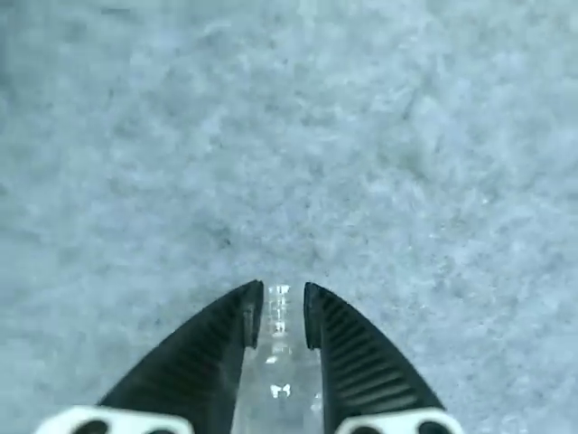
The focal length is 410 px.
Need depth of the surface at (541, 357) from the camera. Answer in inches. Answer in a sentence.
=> From the lens, the surface at (541, 357) is about 5.8 inches away.
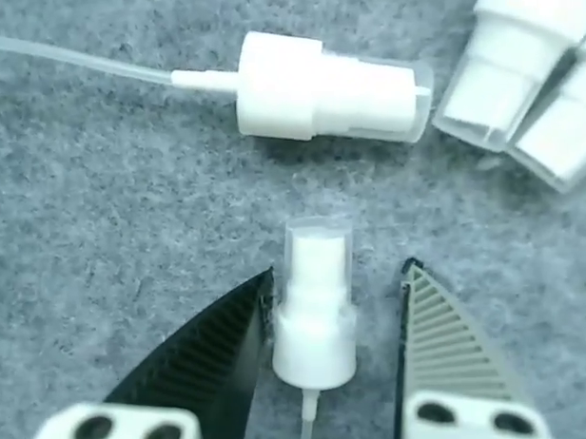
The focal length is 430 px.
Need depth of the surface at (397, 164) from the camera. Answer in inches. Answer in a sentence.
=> From the lens, the surface at (397, 164) is about 4.1 inches away.
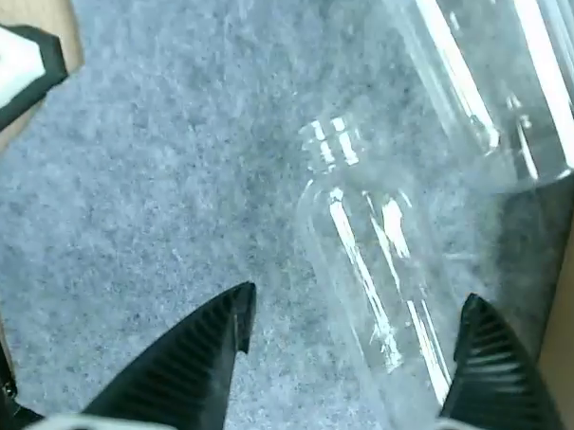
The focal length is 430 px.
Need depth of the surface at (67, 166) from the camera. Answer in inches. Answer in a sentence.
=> From the lens, the surface at (67, 166) is about 6.0 inches away.
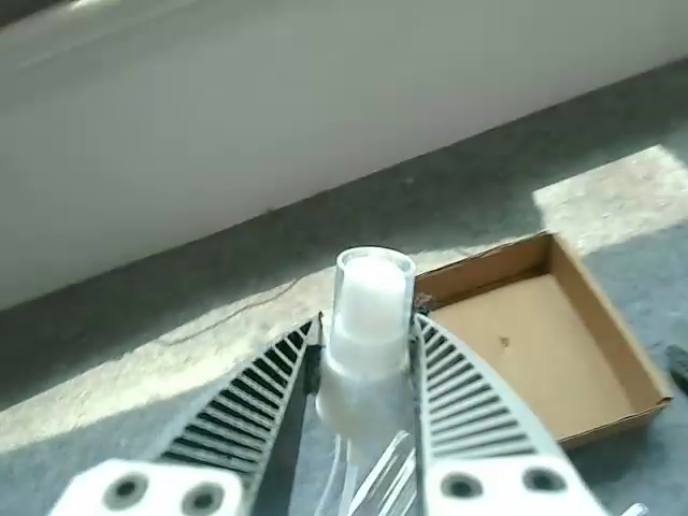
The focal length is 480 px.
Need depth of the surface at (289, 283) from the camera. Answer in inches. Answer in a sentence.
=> From the lens, the surface at (289, 283) is about 19.2 inches away.
